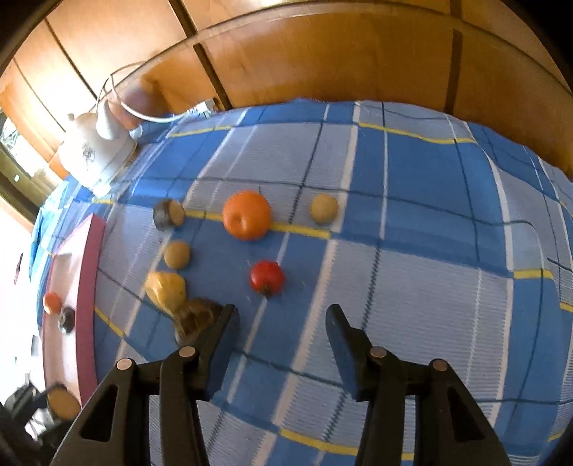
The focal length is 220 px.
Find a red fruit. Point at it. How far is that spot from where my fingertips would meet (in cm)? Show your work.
Where the fingertips would meet: pixel (283, 311), depth ~ 12.9 cm
Red fruit: pixel (266, 277), depth ~ 15.4 cm
Ahead = object depth - fingertip depth = 15.4 - 12.9 = 2.5 cm
Right of the fingertips ~ -1.2 cm
Down from the fingertips ~ -1.7 cm
Straight-line distance = sqrt(ahead**2 + right**2 + down**2) = sqrt(2.5**2 + (-1.2)**2 + (-1.7)**2) = 3.3 cm
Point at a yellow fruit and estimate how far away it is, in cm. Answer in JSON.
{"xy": [166, 290], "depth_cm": 16.1}
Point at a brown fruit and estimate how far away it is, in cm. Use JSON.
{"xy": [195, 317], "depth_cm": 14.9}
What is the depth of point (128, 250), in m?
0.231
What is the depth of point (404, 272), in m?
0.147
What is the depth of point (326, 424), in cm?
11.3
